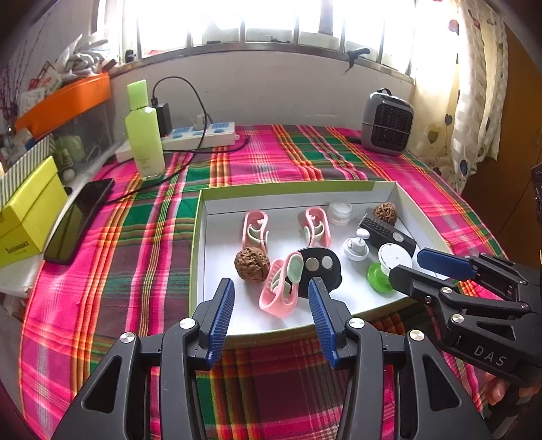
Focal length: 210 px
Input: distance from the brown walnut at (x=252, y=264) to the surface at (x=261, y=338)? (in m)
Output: 0.057 meters.
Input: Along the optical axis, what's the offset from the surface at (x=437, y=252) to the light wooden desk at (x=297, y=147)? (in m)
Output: Light wooden desk not found.
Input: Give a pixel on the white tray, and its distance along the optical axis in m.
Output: (x=217, y=210), 0.220 meters
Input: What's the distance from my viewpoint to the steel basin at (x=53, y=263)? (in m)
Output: Not in this picture.
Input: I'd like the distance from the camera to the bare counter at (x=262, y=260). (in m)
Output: No bare counter in view.
